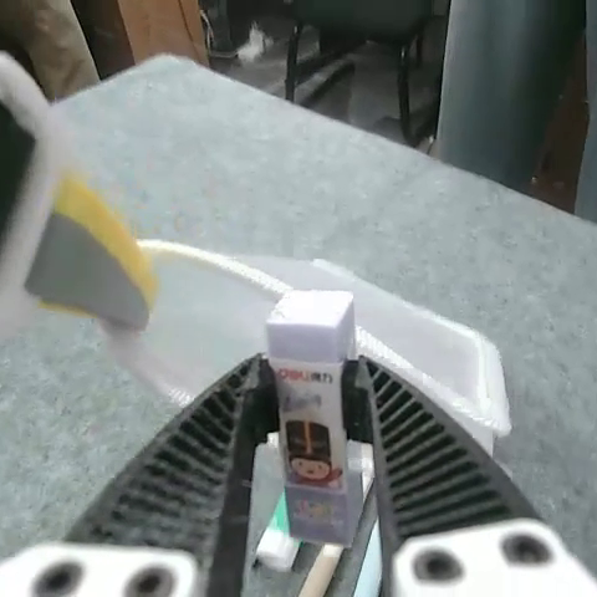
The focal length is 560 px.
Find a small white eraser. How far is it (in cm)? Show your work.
Pixel: (312, 322)
Edge pixels: (266, 327), (353, 327)
Apparent size = 353 - 266 = 87 px
True size ≈ 2.1 cm
Depth = focal length · true size / apparent size = 560 · 2.1 / 87 = 13.5 cm
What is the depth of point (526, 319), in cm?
43.1
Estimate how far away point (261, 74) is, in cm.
196.2
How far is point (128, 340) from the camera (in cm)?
16.4
